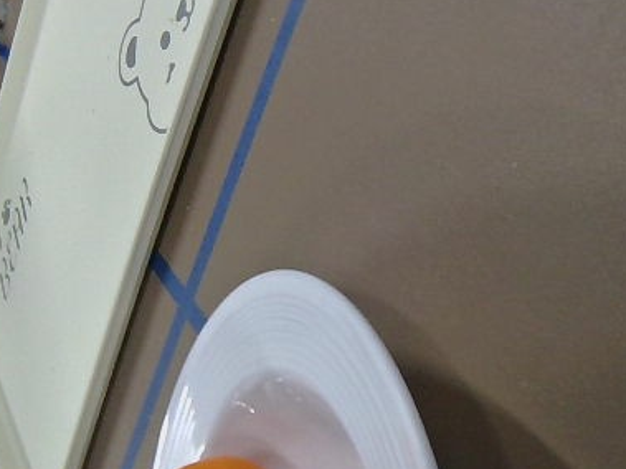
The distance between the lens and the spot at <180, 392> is 271 mm.
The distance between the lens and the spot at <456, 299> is 217 mm.
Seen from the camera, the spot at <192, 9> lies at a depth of 360 mm.
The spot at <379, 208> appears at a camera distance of 248 mm.
